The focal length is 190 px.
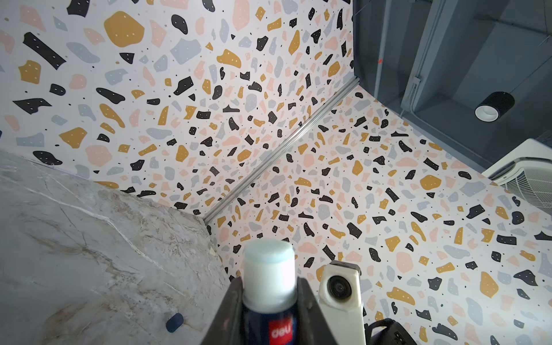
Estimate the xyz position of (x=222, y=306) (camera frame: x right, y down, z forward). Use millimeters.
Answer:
(-20, 46, 76)

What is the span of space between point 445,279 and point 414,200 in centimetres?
24.5

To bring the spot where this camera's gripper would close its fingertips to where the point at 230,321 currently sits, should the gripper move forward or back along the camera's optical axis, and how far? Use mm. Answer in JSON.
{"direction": "back", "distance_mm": 27}

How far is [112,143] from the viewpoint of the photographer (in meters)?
0.51

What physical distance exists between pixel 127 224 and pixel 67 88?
0.31m

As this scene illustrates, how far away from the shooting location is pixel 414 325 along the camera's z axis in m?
0.59

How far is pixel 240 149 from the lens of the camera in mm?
784

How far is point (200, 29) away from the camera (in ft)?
1.51

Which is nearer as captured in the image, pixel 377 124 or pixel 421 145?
pixel 421 145

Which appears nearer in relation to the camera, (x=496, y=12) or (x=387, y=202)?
(x=387, y=202)

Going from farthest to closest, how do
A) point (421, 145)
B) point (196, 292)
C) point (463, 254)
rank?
point (421, 145) → point (463, 254) → point (196, 292)

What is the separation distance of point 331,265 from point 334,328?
0.05 metres

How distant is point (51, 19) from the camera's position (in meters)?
0.33

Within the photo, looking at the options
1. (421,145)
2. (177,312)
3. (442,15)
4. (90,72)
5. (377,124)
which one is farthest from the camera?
(442,15)

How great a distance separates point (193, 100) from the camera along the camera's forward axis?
556 mm

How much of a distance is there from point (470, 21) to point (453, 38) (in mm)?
187

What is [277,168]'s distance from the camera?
91.1cm

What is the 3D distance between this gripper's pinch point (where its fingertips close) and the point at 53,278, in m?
0.43

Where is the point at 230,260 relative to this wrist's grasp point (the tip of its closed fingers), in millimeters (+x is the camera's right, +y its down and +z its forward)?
(-181, 267, 745)

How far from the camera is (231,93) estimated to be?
1.993ft

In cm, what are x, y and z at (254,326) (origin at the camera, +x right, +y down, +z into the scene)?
(-0.7, 5.5, 7.8)

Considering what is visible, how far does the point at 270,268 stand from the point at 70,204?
557mm

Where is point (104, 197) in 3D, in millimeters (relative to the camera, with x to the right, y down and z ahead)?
(-441, 38, 507)

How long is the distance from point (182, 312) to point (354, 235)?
0.59 meters

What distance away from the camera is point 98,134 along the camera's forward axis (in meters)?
0.48

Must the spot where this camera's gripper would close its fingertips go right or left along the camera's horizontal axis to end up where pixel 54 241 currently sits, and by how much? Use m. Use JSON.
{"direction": "left", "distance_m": 0.396}

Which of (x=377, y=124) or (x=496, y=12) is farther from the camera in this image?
(x=496, y=12)
